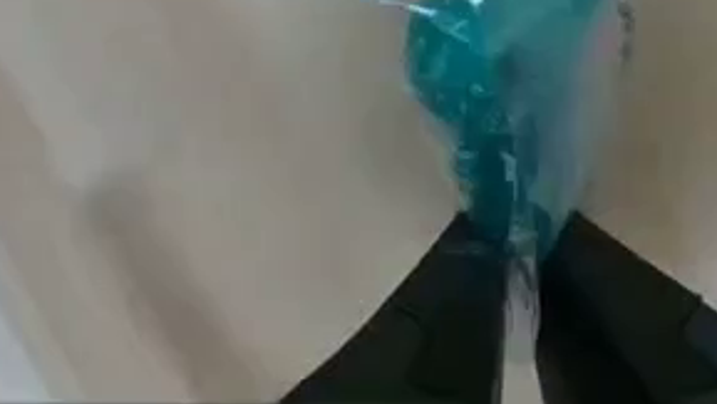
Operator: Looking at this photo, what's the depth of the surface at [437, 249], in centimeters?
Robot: approximately 8.9 centimeters
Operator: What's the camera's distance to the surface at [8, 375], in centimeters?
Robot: approximately 15.9 centimeters
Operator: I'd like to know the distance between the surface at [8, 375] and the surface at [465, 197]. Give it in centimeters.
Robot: approximately 10.2 centimeters
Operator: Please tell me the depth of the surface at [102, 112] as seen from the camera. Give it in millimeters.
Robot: approximately 130 millimeters
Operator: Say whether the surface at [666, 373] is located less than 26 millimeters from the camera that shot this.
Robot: no
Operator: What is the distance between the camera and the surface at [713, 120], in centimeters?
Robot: approximately 9.8 centimeters
